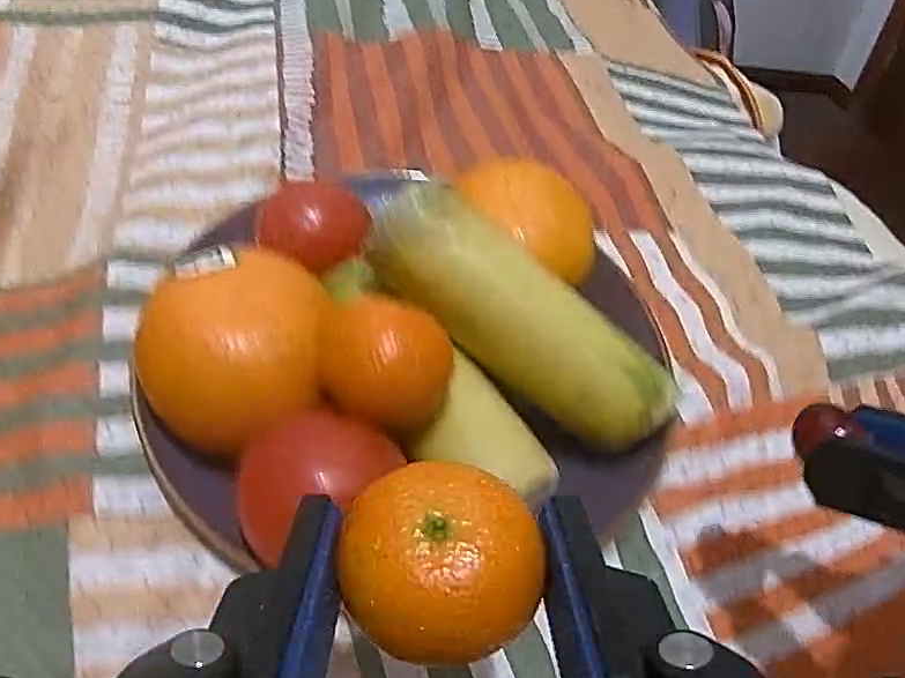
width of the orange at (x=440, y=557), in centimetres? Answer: 3.2 centimetres
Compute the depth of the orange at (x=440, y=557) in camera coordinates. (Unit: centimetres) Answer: Depth: 10.0 centimetres.
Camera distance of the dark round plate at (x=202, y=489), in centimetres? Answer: 20.4 centimetres from the camera.
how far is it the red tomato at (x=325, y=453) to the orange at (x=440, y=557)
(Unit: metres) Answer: Somewhere around 0.085 metres.
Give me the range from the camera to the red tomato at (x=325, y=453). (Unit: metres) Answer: The camera is 0.180 metres from the red tomato at (x=325, y=453).
